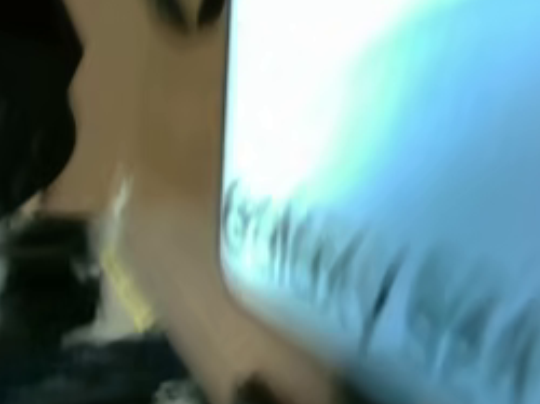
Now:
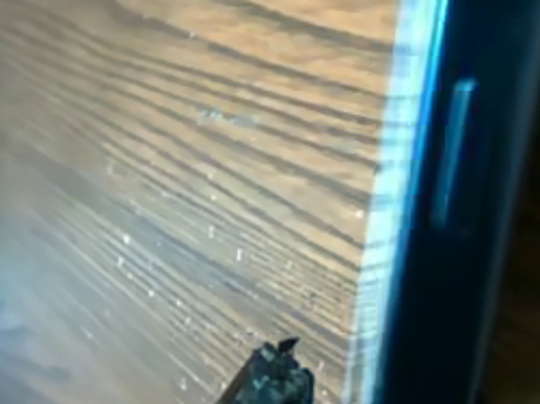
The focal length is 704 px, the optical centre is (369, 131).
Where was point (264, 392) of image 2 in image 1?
on the gripper
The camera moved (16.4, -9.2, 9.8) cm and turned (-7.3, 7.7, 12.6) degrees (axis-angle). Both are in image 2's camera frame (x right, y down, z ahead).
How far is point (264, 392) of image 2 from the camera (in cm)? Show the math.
In image 1: it moves with the camera, so can't triangulate
Depth ≈ 7.7 cm
